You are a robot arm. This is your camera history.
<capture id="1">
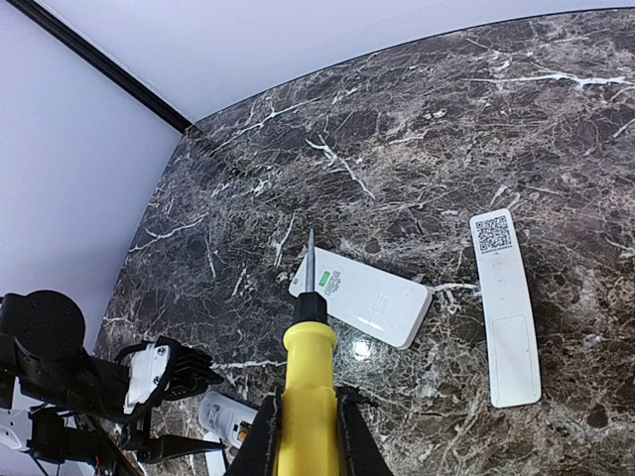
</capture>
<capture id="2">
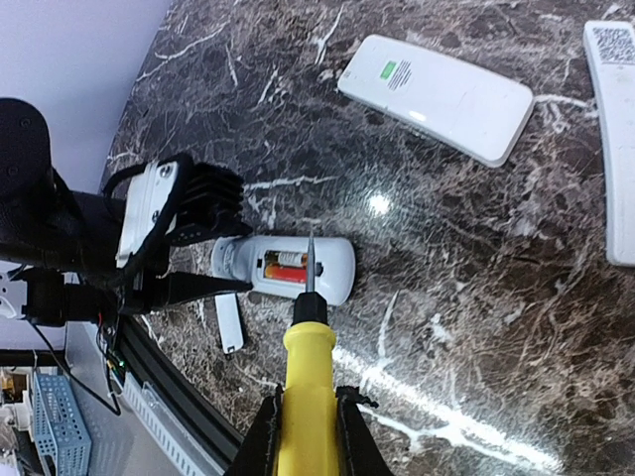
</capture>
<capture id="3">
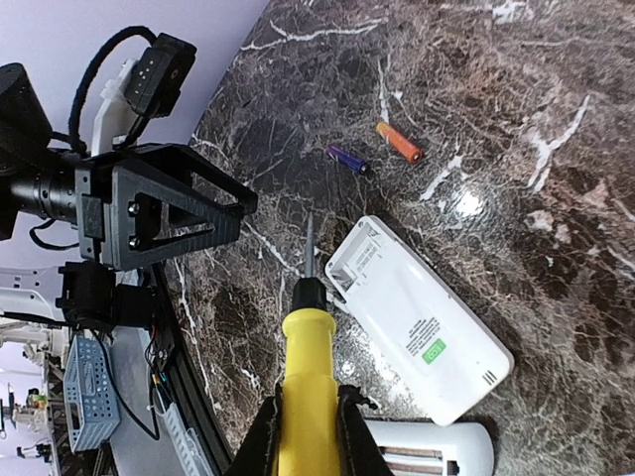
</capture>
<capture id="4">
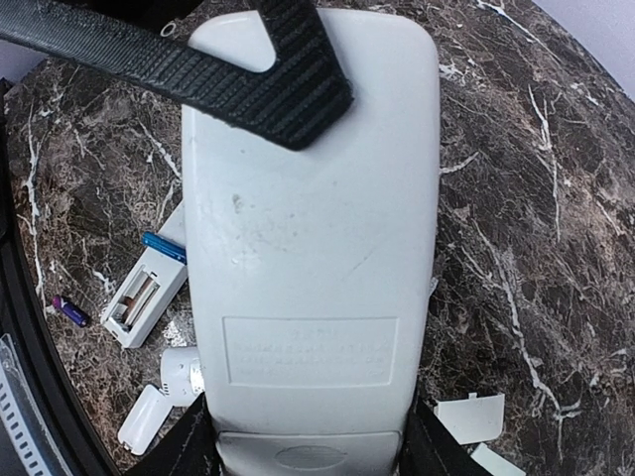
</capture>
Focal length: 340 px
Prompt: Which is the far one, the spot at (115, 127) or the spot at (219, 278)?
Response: The spot at (115, 127)

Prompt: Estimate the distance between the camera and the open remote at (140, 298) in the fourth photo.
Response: Approx. 0.230 m

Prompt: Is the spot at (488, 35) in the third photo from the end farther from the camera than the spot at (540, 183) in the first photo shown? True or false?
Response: False

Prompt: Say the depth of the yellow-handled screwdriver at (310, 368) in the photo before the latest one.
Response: Approx. 0.098 m

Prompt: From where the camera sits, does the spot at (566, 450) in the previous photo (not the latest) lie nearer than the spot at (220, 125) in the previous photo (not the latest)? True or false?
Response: True

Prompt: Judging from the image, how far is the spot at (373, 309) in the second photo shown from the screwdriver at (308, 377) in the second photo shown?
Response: Approx. 0.132 m

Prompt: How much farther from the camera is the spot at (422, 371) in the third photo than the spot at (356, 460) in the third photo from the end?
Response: 0.109 m

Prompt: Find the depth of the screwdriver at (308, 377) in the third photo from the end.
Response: Approx. 0.096 m

